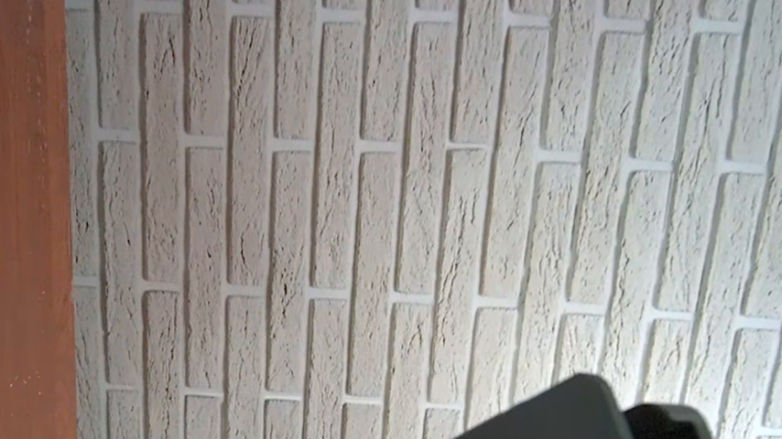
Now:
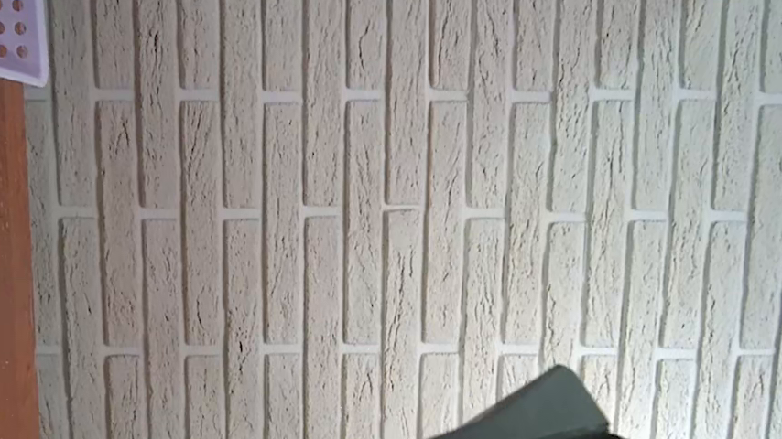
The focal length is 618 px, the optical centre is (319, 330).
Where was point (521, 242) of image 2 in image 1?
[597, 191]
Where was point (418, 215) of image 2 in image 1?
[485, 155]
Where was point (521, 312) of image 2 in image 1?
[590, 268]
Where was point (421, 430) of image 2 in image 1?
[471, 388]
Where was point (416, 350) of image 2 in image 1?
[472, 303]
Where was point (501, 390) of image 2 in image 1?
[560, 351]
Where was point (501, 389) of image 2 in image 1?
[560, 350]
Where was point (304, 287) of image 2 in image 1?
[356, 229]
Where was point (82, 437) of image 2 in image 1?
[119, 373]
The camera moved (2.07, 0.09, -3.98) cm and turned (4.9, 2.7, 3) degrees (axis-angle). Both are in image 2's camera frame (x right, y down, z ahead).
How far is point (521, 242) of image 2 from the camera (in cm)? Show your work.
In image 1: (597, 191)
Lens distortion: small
Corrected for the turn = (597, 191) rotated by (-4.9, -2.7, -3) degrees = (553, 235)
Shift in x = 553 - 521 = 32 px
Pixels from centre = 553 - 319 = 234 px
Depth = (focal length * move right - pixels from centre * move ahead) / shift = (618 * 2.07 - 234 * (-3.98)) / 32 = (1279.26 - (-931.32)) / 32 = 2210.58 / 32 = 69.1 cm
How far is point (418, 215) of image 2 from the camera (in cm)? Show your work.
In image 1: (485, 155)
Lens distortion: small, but non-square pixels can throw off triangulation
Depth: about 68.5 cm
